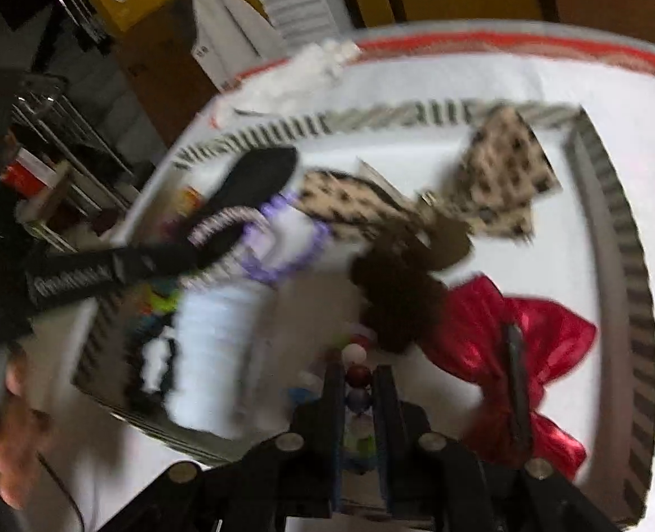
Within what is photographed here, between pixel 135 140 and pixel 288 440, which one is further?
pixel 135 140

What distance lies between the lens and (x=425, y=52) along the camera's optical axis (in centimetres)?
31.7

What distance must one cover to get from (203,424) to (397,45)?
41.9 centimetres

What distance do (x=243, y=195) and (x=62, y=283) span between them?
15.6 centimetres

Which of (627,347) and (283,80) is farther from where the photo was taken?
(283,80)

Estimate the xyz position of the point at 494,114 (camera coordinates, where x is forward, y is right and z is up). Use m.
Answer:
(0.132, 0.074, 0.070)

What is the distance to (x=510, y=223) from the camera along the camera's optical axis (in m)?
0.160

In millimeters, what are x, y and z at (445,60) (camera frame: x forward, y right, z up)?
(297, 117, 216)

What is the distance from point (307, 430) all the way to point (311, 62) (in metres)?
0.408

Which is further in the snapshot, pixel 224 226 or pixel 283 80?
pixel 283 80

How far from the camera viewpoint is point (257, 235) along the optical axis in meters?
0.236

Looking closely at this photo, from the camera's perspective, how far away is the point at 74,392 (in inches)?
9.38

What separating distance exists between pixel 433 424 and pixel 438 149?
0.177 meters

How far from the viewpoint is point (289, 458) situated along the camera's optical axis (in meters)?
0.071

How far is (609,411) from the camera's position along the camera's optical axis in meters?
0.102

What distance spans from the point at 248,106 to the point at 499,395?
1.203 feet

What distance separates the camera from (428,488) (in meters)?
0.065

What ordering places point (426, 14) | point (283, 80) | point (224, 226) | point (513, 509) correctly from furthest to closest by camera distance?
point (426, 14) > point (283, 80) > point (224, 226) > point (513, 509)

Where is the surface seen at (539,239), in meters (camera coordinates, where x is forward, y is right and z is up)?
(0.163, 0.115, 0.016)

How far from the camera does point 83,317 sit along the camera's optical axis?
28.7cm

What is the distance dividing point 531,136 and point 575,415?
5.02 inches

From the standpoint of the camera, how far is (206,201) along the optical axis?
23.9 centimetres

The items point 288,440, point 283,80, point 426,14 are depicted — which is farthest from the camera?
point 426,14
